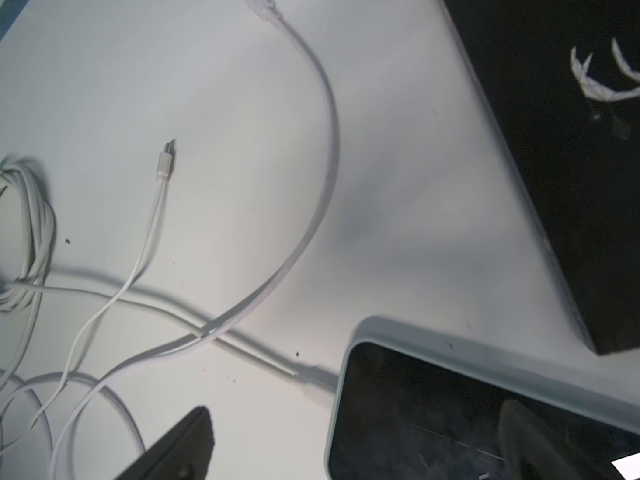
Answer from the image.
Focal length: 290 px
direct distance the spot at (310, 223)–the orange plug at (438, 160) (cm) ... Not found
